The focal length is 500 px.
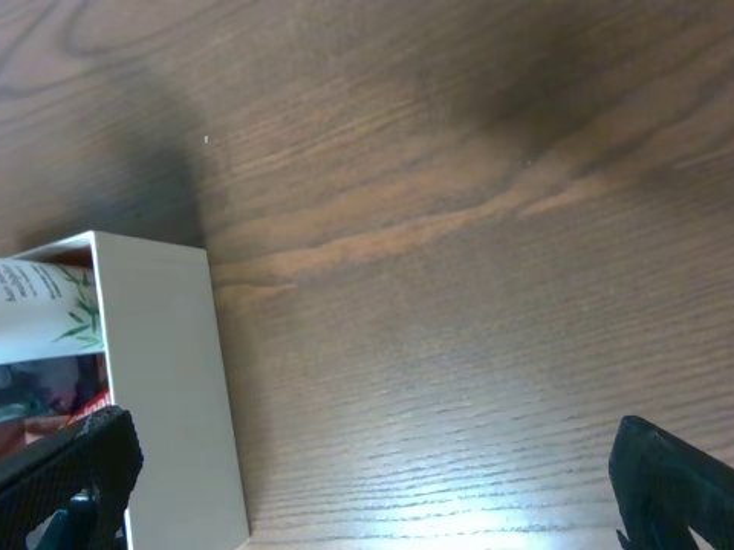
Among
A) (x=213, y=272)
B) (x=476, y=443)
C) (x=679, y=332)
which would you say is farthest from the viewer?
(x=213, y=272)

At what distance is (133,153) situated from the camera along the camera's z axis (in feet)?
1.185

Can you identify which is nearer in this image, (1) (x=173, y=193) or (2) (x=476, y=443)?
(2) (x=476, y=443)

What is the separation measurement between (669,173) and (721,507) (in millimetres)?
224

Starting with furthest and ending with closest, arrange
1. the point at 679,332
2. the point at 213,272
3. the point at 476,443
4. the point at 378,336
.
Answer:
the point at 213,272
the point at 378,336
the point at 476,443
the point at 679,332

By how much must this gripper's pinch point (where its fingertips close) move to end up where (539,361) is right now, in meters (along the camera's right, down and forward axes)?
(0.091, 0.011, 0.166)

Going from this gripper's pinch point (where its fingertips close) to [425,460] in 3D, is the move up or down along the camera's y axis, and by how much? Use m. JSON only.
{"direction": "down", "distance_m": 0.069}

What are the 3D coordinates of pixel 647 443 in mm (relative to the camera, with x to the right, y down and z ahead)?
(46, 28, 82)

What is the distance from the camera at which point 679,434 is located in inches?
9.36

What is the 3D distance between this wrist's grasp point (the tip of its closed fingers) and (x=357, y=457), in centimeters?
20.9

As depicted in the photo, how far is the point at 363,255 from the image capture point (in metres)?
0.297

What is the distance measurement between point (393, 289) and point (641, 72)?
173 mm

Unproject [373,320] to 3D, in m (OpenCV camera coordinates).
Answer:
(0.004, 0.026, 0.293)

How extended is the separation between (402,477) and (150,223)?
0.242 m

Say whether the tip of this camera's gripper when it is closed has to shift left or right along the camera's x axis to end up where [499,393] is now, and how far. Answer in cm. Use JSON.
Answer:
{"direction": "right", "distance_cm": 7.1}

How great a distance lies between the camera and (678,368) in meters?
0.240

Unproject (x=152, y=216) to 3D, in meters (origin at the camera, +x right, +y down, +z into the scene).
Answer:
(-0.153, -0.042, 0.352)

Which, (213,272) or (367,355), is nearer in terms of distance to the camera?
(367,355)

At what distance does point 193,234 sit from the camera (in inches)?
13.34

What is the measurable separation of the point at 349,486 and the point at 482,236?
0.539 feet

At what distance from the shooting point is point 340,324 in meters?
0.299

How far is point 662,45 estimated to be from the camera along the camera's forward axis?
0.250 metres

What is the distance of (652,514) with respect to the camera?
8.0 centimetres

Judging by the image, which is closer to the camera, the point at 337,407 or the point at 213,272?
the point at 337,407

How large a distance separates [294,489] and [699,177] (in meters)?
0.281

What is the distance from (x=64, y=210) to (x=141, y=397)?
20.9 cm

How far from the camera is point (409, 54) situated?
11.64 inches
